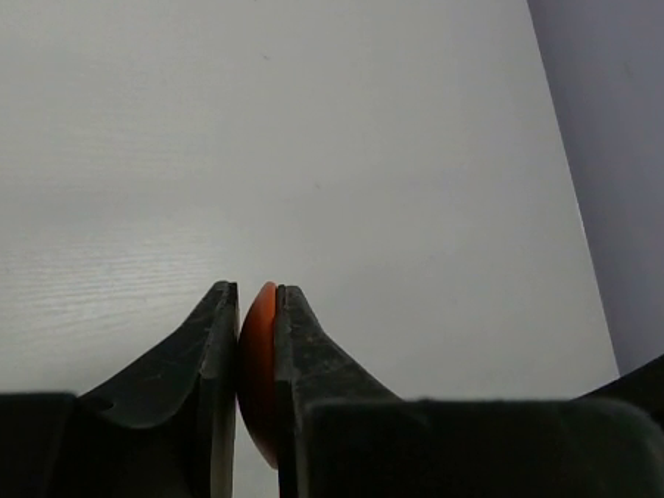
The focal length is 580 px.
### Find the depth of the spot at (554, 87).
[A] 49.4 cm [B] 81.2 cm
B

### Find the depth of the spot at (393, 47).
[A] 180.4 cm [B] 98.9 cm [C] 29.7 cm [D] 54.3 cm
D

### Find the depth of the spot at (261, 202).
[A] 239.4 cm [B] 132.0 cm [C] 72.8 cm [D] 40.1 cm
D

### Find the depth of the spot at (93, 106).
[A] 18.6 cm [B] 58.6 cm [C] 33.0 cm [D] 10.5 cm
C

### Find the depth of the spot at (480, 310).
[A] 23.9 cm [B] 54.8 cm [C] 36.2 cm [D] 15.8 cm
B

### Find the depth of the spot at (190, 486).
[A] 10.4 cm [B] 7.0 cm
B

### Measure the spot at (393, 47) to the spot at (190, 486), straight line.
[A] 162.2 cm [B] 92.4 cm [C] 284.9 cm [D] 52.6 cm
D

### distance camera the spot at (536, 58)
[A] 38.6 cm [B] 73.5 cm
B

